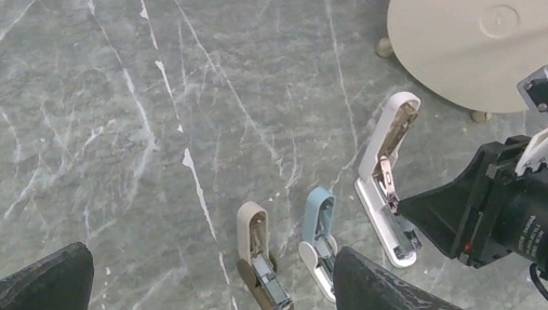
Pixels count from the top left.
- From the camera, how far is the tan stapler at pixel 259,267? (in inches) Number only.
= 16.1
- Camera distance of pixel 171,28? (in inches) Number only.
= 21.4
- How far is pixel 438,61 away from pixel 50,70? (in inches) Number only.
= 17.3
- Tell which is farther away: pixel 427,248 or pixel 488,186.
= pixel 427,248
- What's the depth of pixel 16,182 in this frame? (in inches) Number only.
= 15.4
